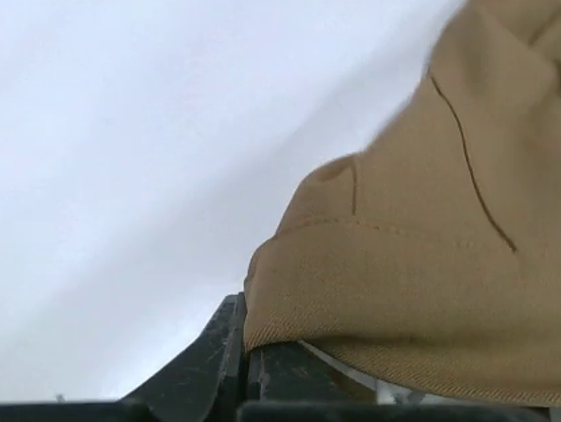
| farthest of the spot at pixel column 233, row 156 and the spot at pixel column 189, row 371 | The spot at pixel column 233, row 156. |
| Distance (the spot at pixel column 189, row 371, the spot at pixel column 233, row 256) | 229 millimeters. |
| the spot at pixel column 19, row 393–the spot at pixel column 52, row 353 distance | 31 millimeters. |
| direct distance the spot at pixel column 233, row 156–the spot at pixel column 107, row 164 | 79 millimeters. |
